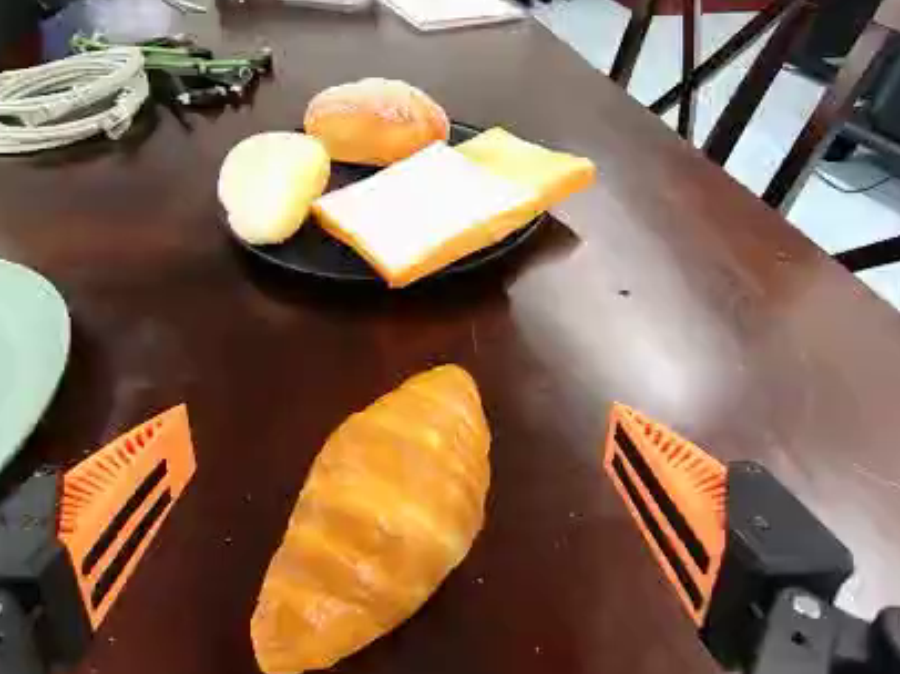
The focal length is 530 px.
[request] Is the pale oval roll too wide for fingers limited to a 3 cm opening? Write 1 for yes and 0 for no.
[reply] 1
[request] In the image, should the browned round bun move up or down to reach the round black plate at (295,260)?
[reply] down
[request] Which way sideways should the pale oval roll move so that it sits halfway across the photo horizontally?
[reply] right
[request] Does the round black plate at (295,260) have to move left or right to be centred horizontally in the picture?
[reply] right
